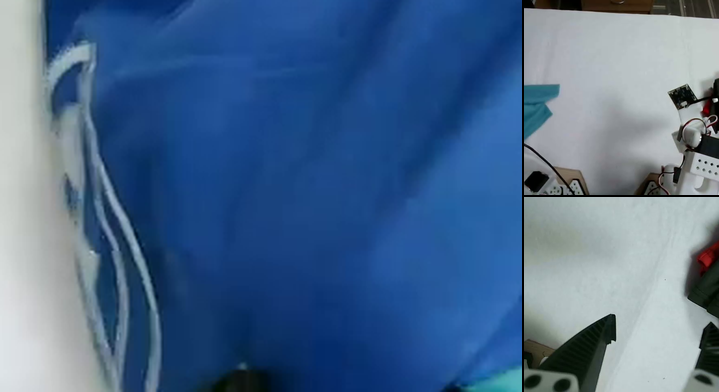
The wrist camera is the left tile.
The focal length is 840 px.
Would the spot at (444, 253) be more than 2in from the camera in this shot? Yep
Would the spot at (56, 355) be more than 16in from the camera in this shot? Nope
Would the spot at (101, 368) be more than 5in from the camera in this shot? Yep
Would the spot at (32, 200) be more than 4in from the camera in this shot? Yep
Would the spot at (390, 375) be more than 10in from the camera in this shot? Nope
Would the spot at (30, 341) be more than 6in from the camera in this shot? Yep
